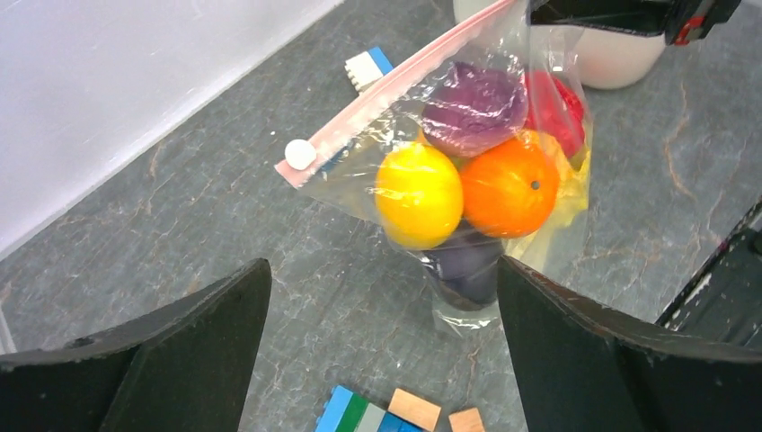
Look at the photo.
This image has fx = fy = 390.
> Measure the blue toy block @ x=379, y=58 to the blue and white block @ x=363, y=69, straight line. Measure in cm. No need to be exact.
3 centimeters.
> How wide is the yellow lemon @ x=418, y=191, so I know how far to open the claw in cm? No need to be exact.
6 centimeters.
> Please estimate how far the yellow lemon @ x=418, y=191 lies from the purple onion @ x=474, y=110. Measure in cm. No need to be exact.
6 centimeters.
